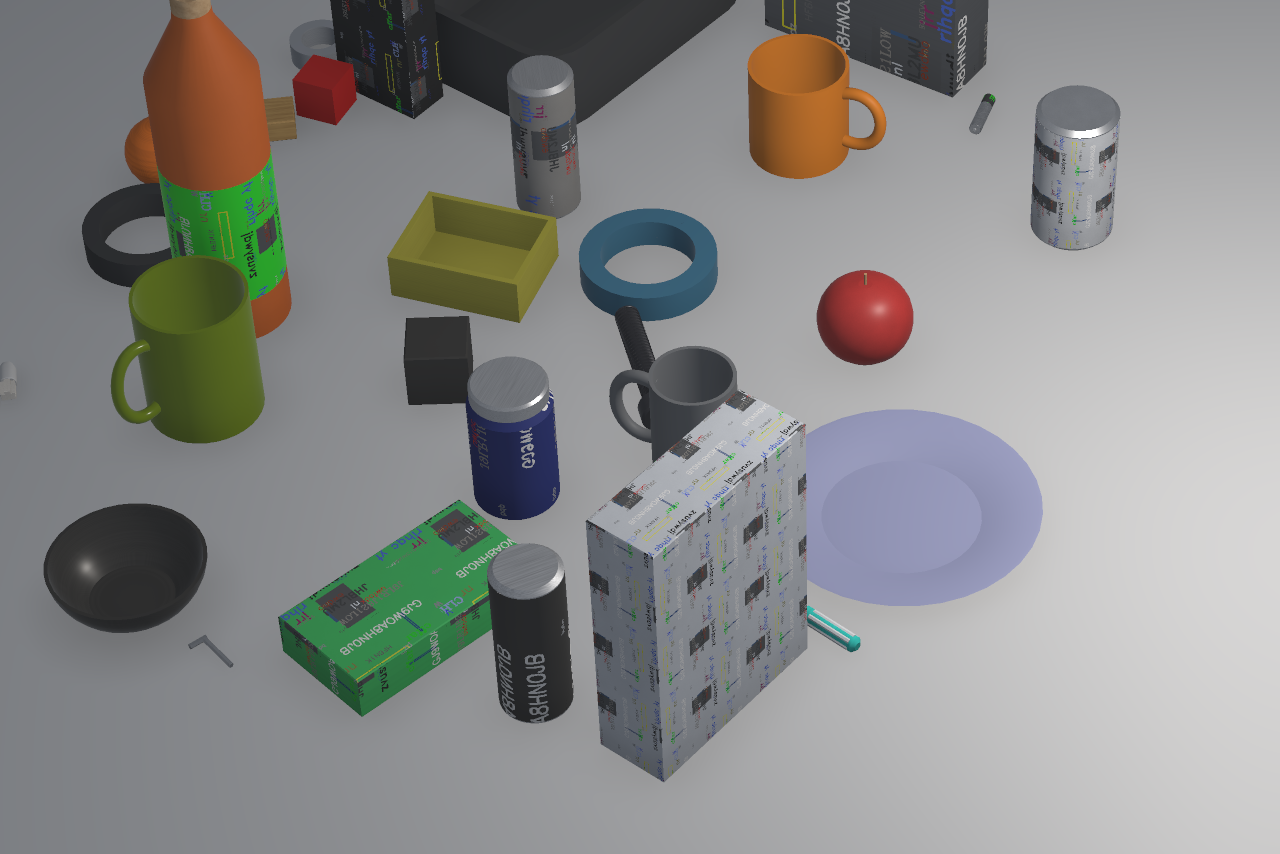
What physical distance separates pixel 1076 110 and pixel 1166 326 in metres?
0.18

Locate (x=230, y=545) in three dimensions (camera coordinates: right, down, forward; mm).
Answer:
(-304, 88, 2633)

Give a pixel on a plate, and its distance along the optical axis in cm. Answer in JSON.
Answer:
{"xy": [915, 507], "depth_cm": 262.9}

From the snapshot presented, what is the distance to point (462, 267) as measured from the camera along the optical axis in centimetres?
285.0

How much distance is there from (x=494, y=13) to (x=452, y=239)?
0.30 meters

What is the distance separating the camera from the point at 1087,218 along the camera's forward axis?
2815mm

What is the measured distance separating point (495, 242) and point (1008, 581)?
0.55 m

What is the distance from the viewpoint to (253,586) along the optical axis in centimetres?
260.1

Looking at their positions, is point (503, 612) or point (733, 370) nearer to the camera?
point (503, 612)

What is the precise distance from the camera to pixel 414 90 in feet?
9.77

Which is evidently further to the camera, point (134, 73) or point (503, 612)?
point (134, 73)

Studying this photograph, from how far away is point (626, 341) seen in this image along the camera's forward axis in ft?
9.03

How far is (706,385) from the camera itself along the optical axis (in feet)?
8.69

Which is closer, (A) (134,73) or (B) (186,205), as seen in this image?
(B) (186,205)

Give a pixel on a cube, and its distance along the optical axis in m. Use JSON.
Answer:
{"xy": [324, 89], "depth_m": 2.972}

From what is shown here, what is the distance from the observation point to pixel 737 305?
280.8 centimetres

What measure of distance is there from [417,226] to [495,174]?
0.12 meters

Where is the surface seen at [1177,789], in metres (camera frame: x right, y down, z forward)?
(0.368, 0.248, 2.426)

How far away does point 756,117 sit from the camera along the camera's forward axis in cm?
290.1
